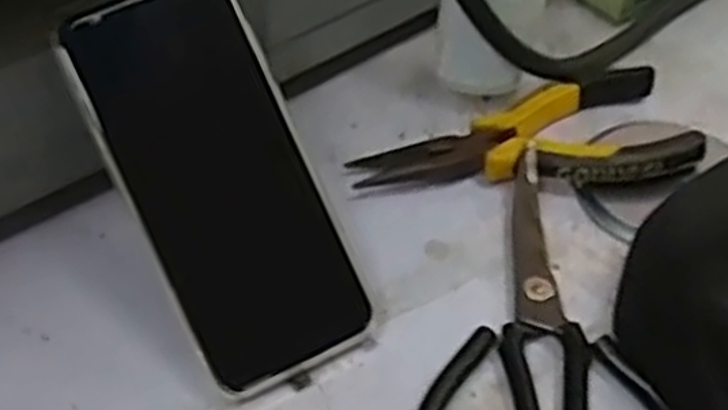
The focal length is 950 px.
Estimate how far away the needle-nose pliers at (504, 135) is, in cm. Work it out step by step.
Edge pixels: (346, 166), (704, 135)
True span across the view ≈ 16.8 cm
Apparent span = √((704 − 346)² + (166 − 135)²) = 359 px
Depth = focal length × true span ÷ apparent span = 950 × 16.8 ÷ 359 = 44.5 cm
